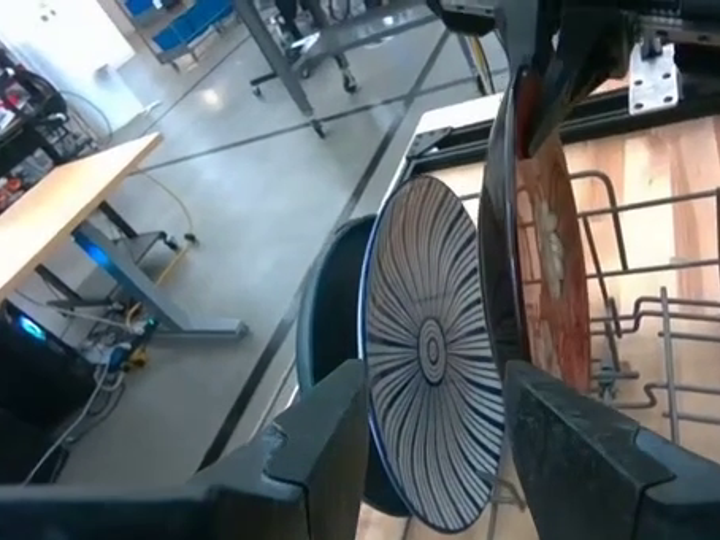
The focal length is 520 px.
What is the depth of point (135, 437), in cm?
195.7
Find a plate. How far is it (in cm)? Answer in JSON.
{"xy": [424, 332], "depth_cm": 31.9}
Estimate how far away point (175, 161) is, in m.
4.00
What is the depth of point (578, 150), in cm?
60.7
